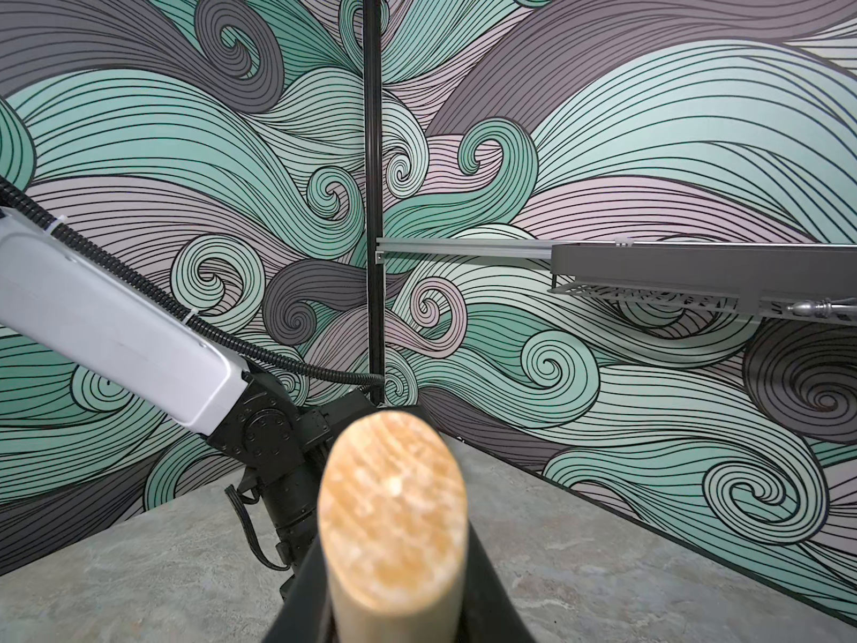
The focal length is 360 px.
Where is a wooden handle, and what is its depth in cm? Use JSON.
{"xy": [400, 597], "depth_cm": 5.8}
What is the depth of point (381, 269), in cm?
92.6
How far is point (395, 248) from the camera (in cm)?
85.6
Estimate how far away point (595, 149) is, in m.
0.557
